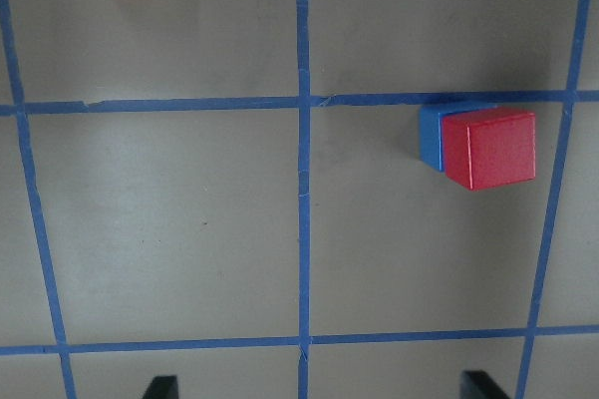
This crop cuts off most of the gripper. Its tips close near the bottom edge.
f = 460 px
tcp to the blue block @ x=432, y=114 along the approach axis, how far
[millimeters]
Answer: 231 mm.
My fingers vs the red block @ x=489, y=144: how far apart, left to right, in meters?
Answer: Right 0.133 m.
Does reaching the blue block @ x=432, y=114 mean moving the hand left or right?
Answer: Right.
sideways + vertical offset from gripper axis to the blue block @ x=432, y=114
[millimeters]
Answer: Right 109 mm, up 116 mm.
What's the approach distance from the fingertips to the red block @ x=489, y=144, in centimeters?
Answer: 17.6 cm.
